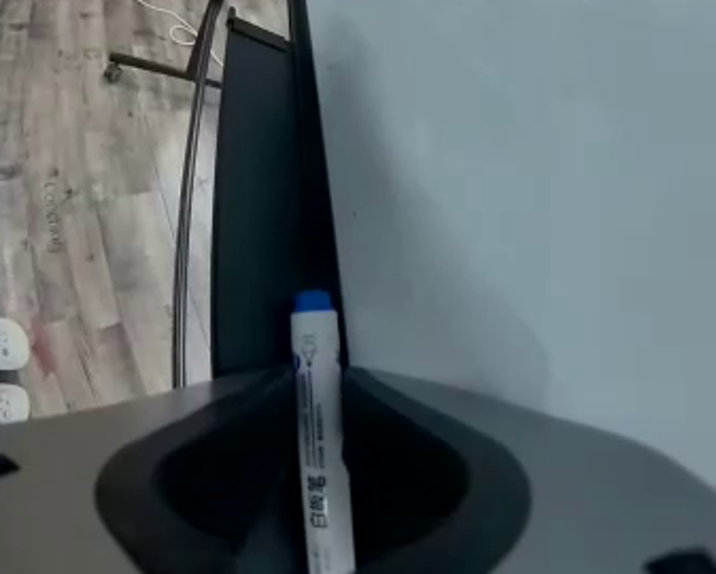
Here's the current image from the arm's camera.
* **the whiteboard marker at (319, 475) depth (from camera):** 10.9 centimeters
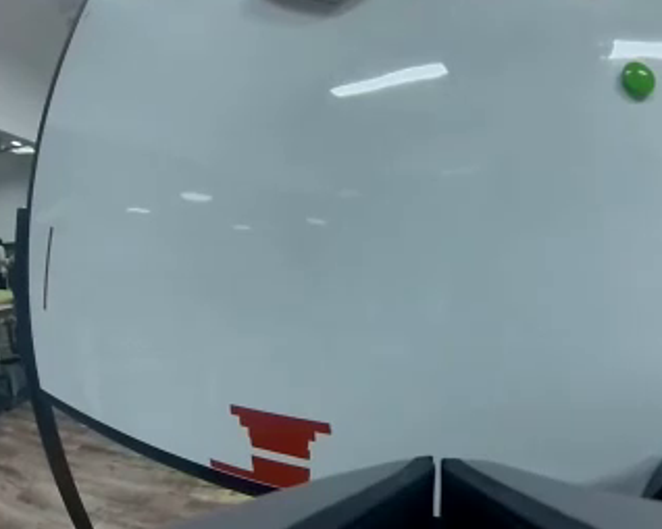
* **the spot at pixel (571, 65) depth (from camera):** 18.5 centimeters
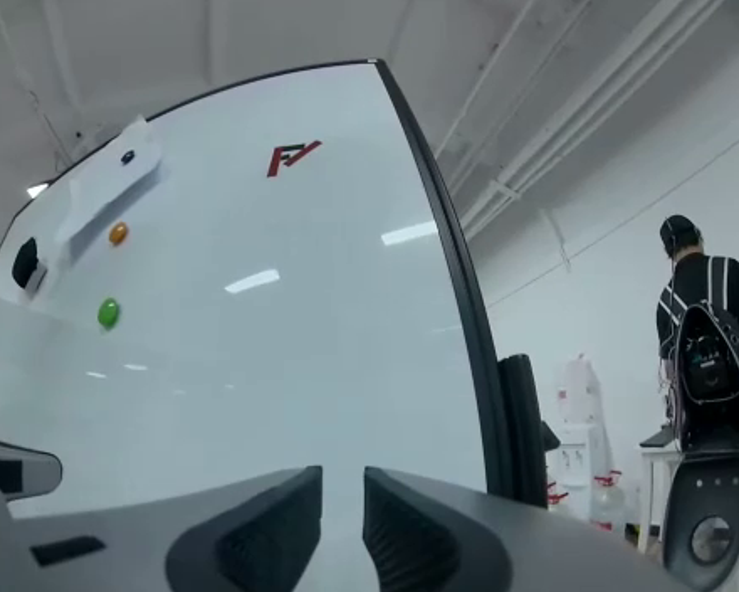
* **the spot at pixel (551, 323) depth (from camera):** 207.8 centimeters
